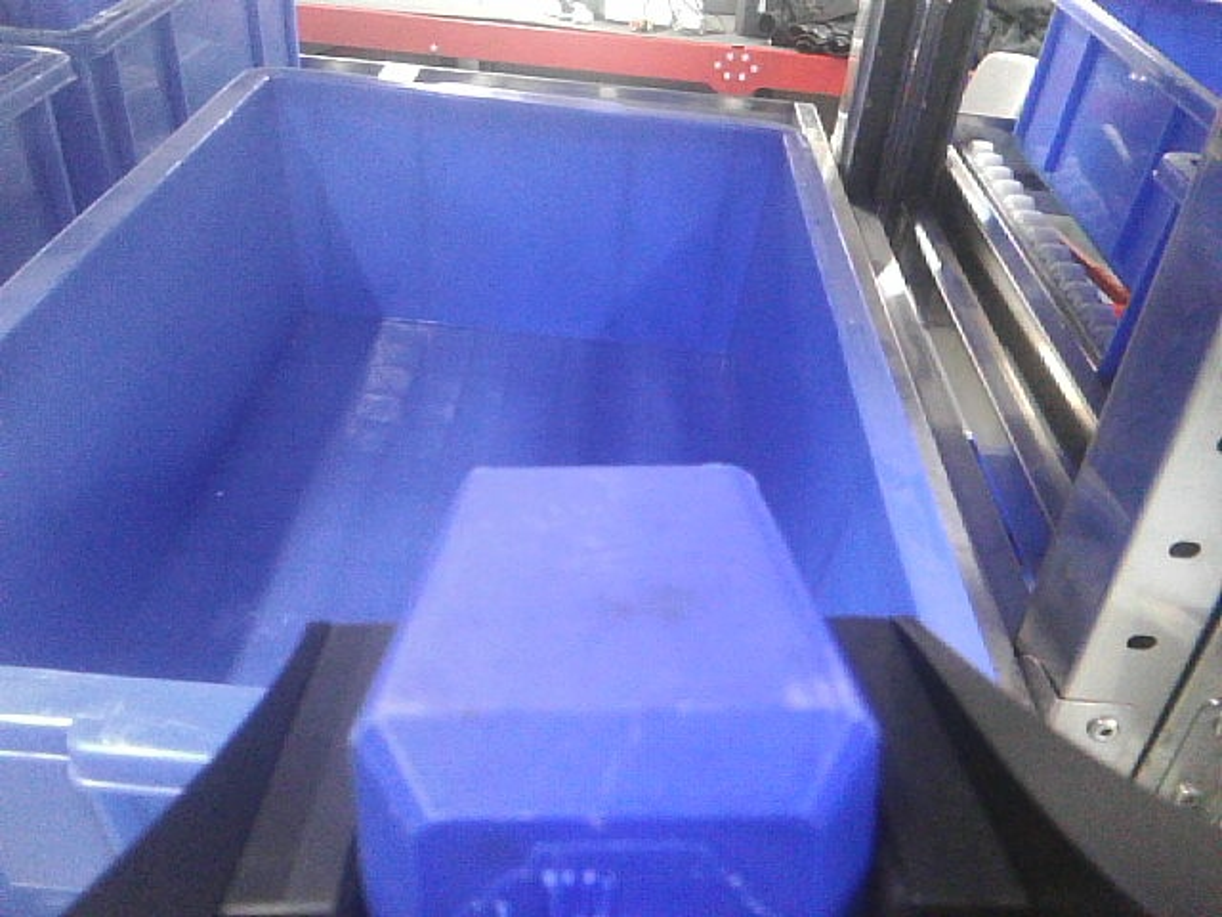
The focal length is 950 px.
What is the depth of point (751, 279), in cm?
63.0
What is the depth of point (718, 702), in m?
0.070
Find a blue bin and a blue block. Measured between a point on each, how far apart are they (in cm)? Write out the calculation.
Blue bin: pixel (149, 58), depth: about 70.3 cm
Blue block: pixel (617, 721), depth: about 6.8 cm
Gap across the image: about 44.8 cm
Depth gap = 70.3 - 6.8 = 63.5 cm
Distance = sqrt(gap across the image^2 + depth gap^2) = sqrt(44.8^2 + 63.5^2) = 77.7 cm
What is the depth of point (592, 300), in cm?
66.9
